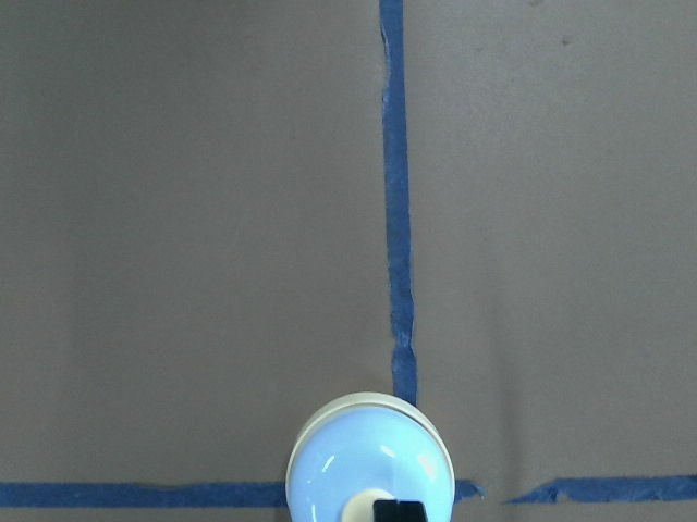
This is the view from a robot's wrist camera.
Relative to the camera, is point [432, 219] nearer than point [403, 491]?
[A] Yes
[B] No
B

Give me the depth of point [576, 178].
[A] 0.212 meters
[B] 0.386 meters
A

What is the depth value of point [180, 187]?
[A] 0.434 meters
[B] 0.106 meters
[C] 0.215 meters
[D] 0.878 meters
C

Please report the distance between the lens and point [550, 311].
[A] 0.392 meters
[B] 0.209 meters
B

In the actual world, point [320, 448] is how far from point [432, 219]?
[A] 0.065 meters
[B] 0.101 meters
B

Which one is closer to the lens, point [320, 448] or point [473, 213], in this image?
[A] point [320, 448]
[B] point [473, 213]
A

